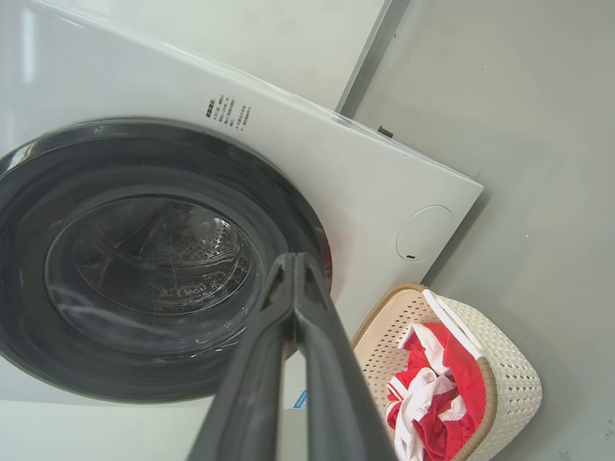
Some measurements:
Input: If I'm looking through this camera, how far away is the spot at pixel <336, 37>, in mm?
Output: about 974 millimetres
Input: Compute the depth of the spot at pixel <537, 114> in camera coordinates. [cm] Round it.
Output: about 53 centimetres
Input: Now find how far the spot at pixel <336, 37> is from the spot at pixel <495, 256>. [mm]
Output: about 797 millimetres
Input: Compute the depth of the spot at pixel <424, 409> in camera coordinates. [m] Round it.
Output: about 0.43 metres
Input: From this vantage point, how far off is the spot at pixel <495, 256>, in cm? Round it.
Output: about 52 centimetres
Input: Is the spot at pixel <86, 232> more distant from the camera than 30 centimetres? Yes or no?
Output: yes
